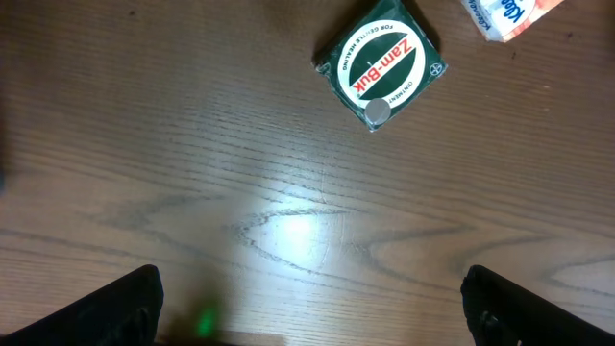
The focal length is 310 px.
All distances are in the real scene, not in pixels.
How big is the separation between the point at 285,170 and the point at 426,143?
11.4 cm

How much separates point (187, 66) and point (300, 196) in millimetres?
130

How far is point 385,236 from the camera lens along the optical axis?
0.285 m

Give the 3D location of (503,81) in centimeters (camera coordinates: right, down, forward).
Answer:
(14.2, -6.8, 22.7)

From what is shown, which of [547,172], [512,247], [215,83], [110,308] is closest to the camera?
[110,308]

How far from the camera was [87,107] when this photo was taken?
8.91 inches

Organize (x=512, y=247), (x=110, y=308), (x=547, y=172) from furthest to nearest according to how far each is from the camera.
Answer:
(x=512, y=247), (x=547, y=172), (x=110, y=308)

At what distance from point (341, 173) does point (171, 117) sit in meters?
0.138

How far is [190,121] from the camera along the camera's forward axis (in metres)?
0.234

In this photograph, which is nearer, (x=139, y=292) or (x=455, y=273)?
(x=139, y=292)

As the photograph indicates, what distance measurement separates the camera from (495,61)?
8.69 inches

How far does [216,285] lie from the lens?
0.306 m

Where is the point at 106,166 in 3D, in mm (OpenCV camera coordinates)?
(-163, -6, 247)

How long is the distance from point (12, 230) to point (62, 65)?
0.536 ft

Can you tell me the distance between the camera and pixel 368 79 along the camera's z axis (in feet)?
0.658

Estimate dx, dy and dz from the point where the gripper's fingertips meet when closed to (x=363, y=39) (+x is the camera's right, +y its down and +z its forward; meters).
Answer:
(0.034, -0.115, 0.094)

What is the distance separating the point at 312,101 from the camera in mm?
230

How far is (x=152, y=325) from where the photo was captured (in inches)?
3.54

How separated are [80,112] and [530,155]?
353 mm

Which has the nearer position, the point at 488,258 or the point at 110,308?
the point at 110,308

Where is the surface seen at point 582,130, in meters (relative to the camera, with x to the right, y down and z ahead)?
(0.217, -0.035, 0.245)

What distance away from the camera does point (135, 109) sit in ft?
0.749

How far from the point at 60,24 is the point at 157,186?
127 mm

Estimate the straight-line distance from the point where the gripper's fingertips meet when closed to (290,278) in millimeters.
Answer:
219

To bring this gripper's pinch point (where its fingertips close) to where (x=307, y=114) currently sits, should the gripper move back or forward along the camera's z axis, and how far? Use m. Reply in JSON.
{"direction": "forward", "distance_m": 0.139}

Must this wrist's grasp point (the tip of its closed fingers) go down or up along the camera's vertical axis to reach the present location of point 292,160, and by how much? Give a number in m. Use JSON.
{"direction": "up", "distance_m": 0.045}

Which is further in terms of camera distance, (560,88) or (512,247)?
(512,247)
